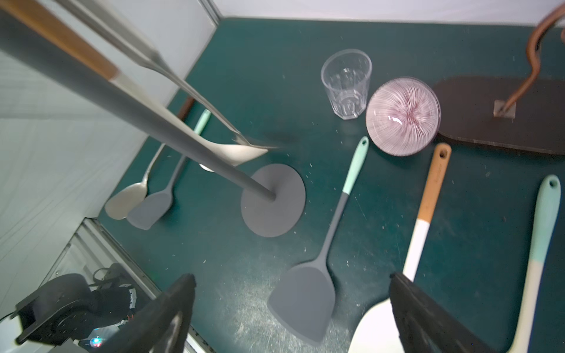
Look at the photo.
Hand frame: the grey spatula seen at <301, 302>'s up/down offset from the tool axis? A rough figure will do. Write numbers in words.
Nine inches down.
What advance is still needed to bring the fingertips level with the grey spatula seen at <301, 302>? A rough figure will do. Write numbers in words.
Five inches.
